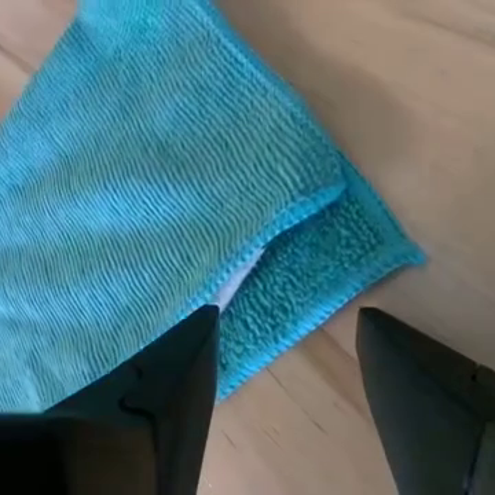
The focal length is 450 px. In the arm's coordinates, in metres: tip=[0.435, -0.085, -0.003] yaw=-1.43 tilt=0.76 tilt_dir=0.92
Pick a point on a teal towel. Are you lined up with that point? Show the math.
Teal towel: at (103, 206)
Where the gripper would land, going straight down: (308, 328)
Offset right in the image ≈ -0.075 m
Offset up in the image ≈ 0.042 m
Image right, in the arm's axes = (cos(yaw), sin(yaw)) = (cos(-1.43), sin(-1.43)) = (0.140, -0.990)
Image up, in the arm's axes = (-sin(yaw), cos(yaw)) = (0.990, 0.140)
Move = offset right × image right + offset up × image up = -0.075 × (0.140, -0.990) + 0.042 × (0.990, 0.140) = (0.031, 0.080) m
Goal = tip + move = (0.435, -0.085) + (0.031, 0.080) = (0.466, -0.005) m
Length of the move = √(0.031² + 0.080²) = 0.086 m
Lined up (within 0.02 m)? 0.086 ≥ 0.02, so no
